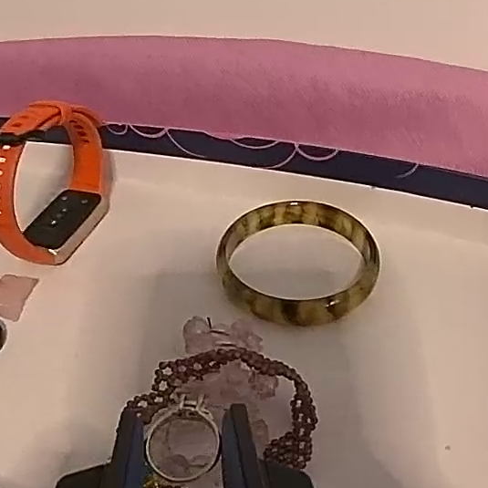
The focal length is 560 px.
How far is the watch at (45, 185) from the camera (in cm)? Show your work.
Real size ≈ 6.6 cm
Edges: (45, 100), (45, 264)
Apparent size = 264 − 100 = 164 px
Distance from the camera = focal length × real size ÷ apparent size = 560 × 6.6 ÷ 164 = 22.5 cm
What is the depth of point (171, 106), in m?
0.312
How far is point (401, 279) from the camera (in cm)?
19.9
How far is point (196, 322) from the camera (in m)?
0.188
